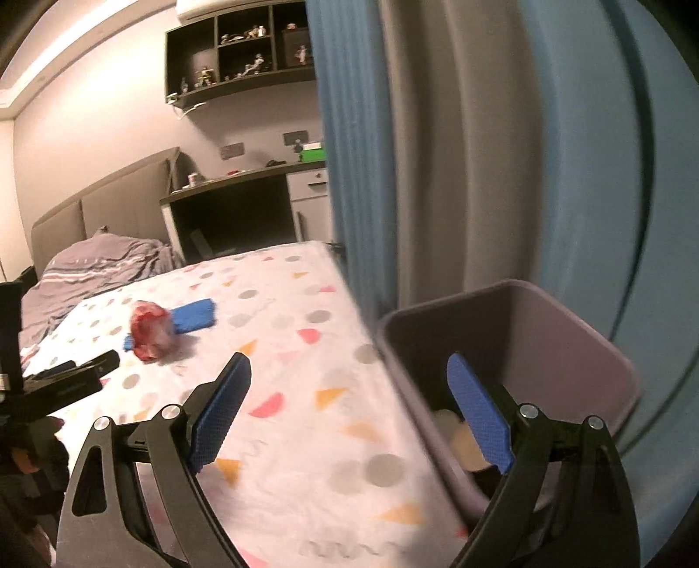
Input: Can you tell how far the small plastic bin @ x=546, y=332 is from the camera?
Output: 282 mm
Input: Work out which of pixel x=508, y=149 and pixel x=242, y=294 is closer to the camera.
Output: Pixel x=508, y=149
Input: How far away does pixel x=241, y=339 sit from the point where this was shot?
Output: 341 mm
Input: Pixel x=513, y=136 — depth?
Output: 258 mm
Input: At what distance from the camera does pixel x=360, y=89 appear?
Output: 565 mm
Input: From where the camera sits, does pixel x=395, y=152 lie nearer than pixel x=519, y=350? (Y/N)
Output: N
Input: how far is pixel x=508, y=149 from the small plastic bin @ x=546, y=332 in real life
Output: 243 mm
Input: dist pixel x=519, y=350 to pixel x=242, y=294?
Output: 463 mm
